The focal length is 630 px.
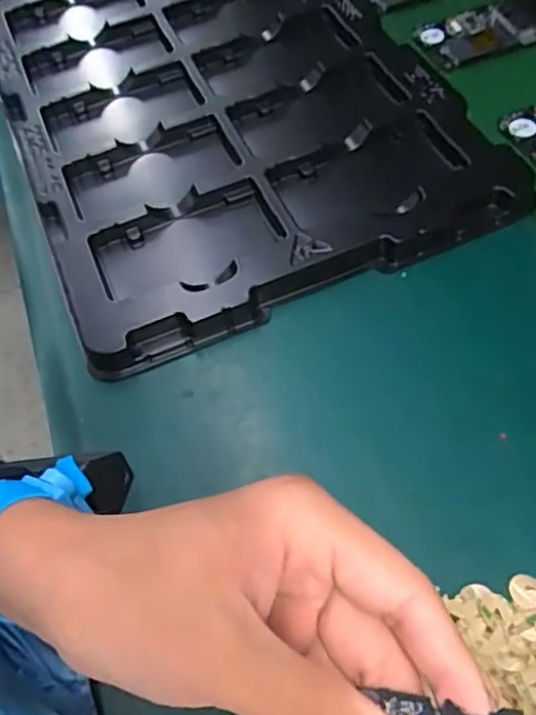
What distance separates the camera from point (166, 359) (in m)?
0.423

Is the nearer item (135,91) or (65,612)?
(65,612)

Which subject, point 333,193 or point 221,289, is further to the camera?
point 333,193

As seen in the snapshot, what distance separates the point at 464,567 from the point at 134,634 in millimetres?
215

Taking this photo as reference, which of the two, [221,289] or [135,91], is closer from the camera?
[221,289]

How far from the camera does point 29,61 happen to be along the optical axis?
0.595 metres

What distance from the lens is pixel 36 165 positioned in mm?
503

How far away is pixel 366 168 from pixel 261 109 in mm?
112

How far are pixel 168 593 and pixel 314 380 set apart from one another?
0.756 ft

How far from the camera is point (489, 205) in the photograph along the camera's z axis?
0.453 meters

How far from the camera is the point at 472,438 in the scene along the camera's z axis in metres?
0.376

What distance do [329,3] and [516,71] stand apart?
173mm

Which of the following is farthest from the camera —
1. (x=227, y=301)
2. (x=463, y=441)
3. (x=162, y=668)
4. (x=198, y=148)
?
(x=198, y=148)

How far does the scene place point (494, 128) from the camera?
52.0cm

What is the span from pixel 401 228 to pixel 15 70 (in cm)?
38.5

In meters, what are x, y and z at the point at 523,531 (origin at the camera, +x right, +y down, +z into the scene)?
(0.136, 0.095, 0.345)

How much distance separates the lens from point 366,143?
1.661 feet

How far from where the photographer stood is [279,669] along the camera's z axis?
0.575 feet

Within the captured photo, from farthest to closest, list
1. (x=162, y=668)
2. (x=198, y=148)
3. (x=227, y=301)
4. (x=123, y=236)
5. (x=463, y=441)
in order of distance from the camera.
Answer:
(x=198, y=148) → (x=123, y=236) → (x=227, y=301) → (x=463, y=441) → (x=162, y=668)

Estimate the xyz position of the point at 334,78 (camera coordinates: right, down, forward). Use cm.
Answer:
(5.4, -23.1, 54.5)

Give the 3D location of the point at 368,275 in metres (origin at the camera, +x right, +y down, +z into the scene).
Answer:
(0.068, -0.056, 0.448)

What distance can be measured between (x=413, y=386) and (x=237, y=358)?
0.114 meters

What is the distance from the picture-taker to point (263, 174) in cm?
48.9
